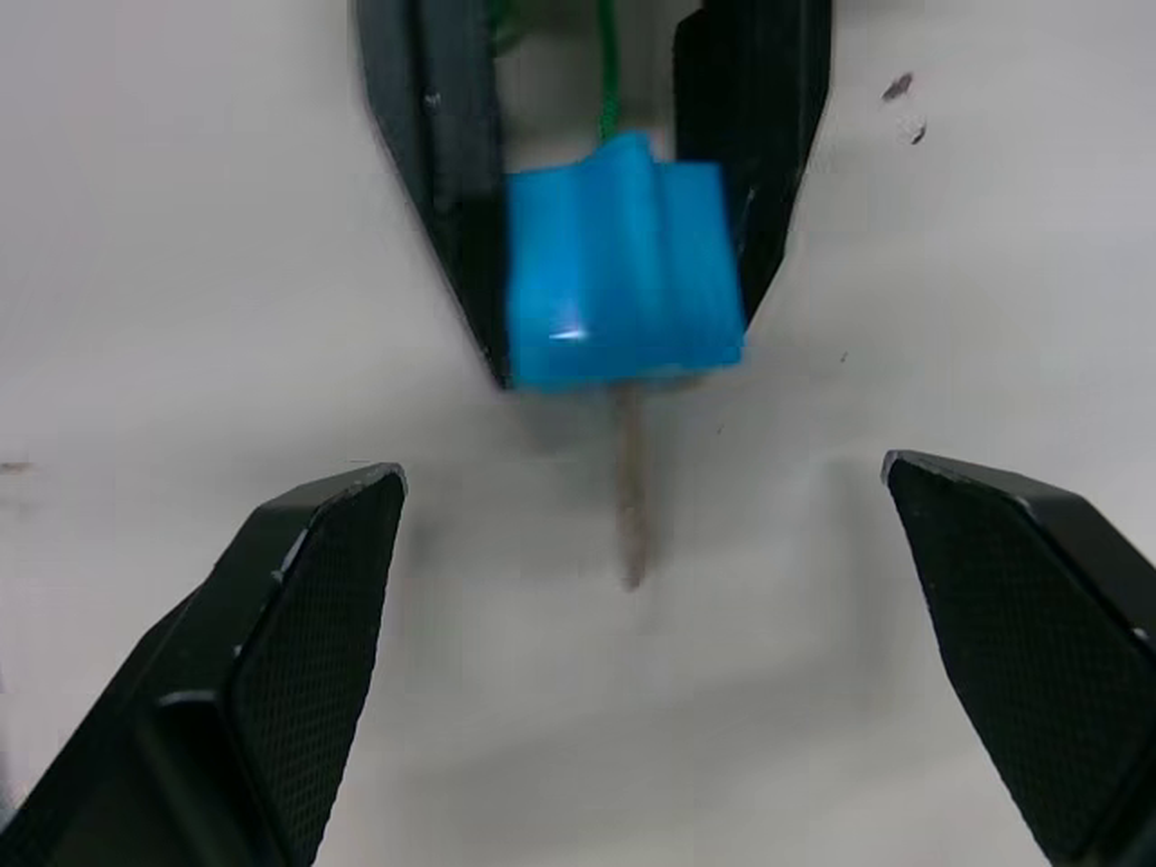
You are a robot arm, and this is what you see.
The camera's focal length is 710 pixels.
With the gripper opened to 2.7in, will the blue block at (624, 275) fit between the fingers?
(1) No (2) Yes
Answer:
2
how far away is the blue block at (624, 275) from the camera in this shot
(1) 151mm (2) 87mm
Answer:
2
